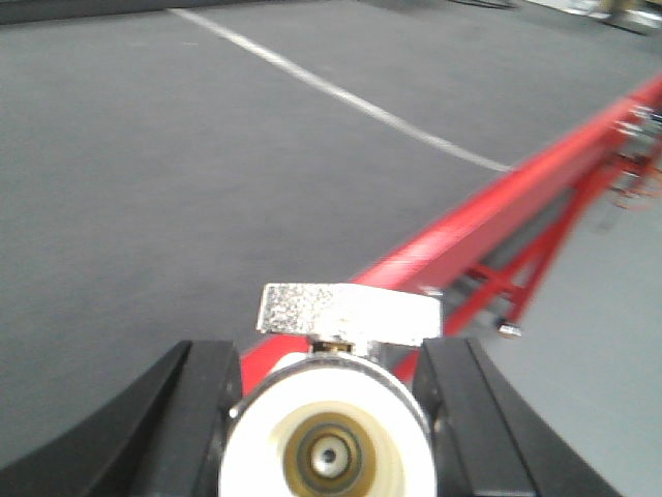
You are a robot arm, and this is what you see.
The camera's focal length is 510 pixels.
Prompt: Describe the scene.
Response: A dark gripper holds a white fitting with a brass-coloured centre and a shiny metal handle, close to the camera. Beyond it is a broad dark grey surface with a pale line across it, edged by a red metal frame with legs. A smooth grey floor is visible on the right.

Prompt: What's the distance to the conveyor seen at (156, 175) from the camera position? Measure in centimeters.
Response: 62.2 cm

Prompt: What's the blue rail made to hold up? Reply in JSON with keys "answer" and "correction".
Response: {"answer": "It seems to be the edge of the frame around the dark grey surface.", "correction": "The rail is red, not blue."}

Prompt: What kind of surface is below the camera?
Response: It's a wide, flat dark grey surface, like a conveyor belt, with a pale line across it.

